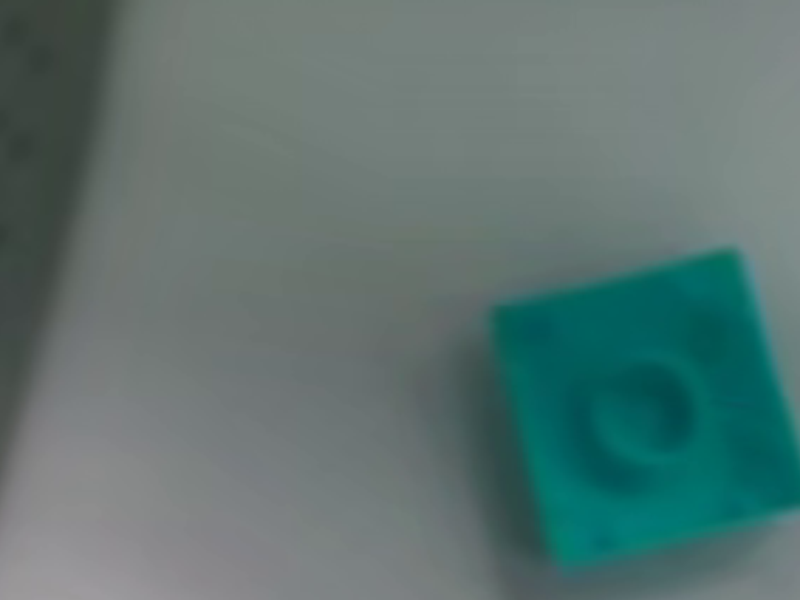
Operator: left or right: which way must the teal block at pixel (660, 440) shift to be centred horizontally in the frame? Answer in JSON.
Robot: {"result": "left"}
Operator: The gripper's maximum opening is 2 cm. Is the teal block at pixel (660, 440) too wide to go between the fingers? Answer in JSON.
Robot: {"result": true}
